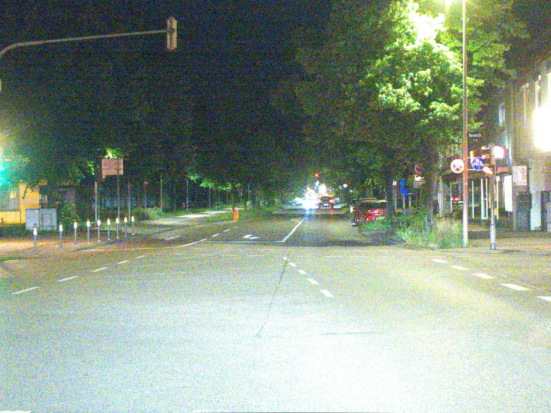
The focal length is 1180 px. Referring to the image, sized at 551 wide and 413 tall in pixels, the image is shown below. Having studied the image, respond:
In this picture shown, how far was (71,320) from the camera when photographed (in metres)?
14.6

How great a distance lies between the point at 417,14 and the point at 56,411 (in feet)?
100

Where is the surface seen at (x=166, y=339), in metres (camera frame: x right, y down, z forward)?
(-1.16, 1.41, 12.62)

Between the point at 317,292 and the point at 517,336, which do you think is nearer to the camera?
the point at 517,336

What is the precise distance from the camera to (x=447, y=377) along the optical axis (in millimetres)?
10121

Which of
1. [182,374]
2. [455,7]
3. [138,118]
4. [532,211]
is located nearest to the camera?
[182,374]

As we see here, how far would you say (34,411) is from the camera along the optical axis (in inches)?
330

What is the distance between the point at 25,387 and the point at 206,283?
11806 mm

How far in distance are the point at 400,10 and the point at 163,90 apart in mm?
31886

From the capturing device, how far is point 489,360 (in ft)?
36.8

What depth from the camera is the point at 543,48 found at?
4851 cm

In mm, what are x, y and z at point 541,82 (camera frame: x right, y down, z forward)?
(10761, -4994, 47582)

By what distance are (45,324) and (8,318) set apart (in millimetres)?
841

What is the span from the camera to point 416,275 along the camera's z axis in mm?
24342

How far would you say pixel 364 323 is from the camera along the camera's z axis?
1449 cm

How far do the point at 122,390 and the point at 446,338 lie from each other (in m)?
4.81

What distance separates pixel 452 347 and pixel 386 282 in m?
9.69

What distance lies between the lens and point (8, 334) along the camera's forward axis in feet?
42.7

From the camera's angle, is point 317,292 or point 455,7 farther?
point 455,7

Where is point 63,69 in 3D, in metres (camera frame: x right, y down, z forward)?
(-10.88, -6.98, 60.66)

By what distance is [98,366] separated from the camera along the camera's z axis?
10.5 m

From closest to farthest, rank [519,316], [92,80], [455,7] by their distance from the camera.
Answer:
[519,316]
[455,7]
[92,80]

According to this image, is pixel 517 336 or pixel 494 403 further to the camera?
pixel 517 336
